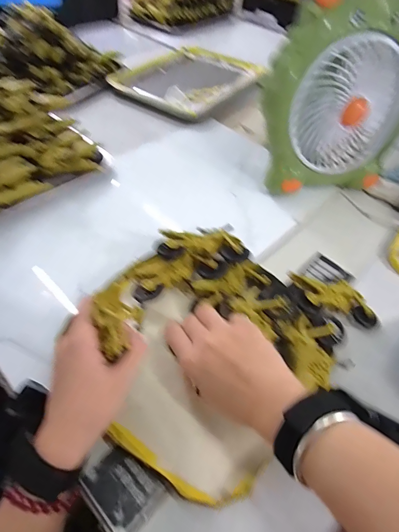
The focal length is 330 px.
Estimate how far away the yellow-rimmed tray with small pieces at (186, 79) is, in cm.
83.1
